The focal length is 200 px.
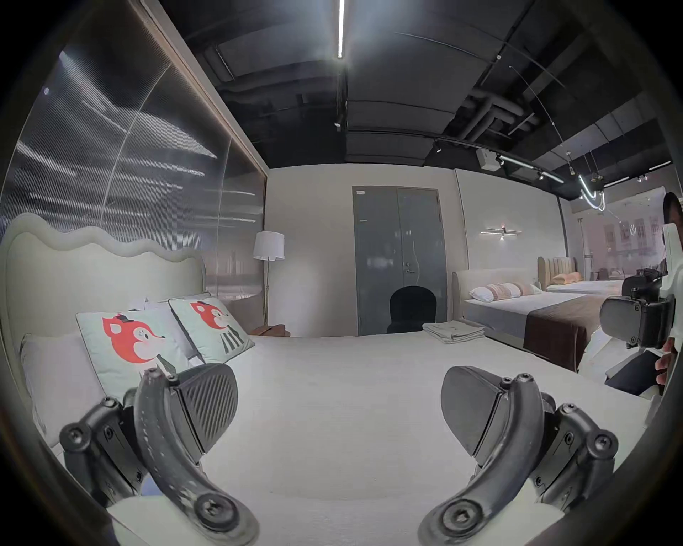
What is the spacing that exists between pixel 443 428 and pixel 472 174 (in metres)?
4.057

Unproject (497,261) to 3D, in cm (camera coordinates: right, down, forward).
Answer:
(276.6, -20.4, 290.9)

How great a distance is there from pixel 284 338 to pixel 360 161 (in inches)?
113.47

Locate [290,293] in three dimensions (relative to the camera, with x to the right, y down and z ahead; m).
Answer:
(-0.765, 0.312, 2.892)

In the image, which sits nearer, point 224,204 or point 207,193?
point 207,193

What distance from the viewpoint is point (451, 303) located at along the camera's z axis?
9.597 feet

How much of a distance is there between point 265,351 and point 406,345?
0.798 m

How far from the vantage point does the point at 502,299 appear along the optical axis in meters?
2.264

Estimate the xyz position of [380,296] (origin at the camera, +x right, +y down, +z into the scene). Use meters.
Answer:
(0.556, 0.349, 2.926)

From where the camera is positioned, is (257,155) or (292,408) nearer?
(292,408)

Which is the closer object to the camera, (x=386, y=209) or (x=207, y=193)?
(x=207, y=193)

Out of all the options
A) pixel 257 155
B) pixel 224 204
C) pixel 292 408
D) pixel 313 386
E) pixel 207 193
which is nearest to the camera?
pixel 292 408

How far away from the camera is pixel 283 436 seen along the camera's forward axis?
1.276 feet

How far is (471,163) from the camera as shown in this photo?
302.3cm

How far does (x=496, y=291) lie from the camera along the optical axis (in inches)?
91.90

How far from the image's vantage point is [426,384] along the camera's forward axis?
62.0 cm

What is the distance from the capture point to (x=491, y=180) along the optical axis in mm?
2968

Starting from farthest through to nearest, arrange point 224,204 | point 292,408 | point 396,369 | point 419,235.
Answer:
point 419,235, point 224,204, point 396,369, point 292,408

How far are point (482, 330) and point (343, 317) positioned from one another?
2075mm

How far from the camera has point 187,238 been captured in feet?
4.099

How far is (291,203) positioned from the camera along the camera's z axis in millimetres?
2961

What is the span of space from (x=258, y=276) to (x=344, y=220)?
1.484m

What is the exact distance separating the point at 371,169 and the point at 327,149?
2.725ft
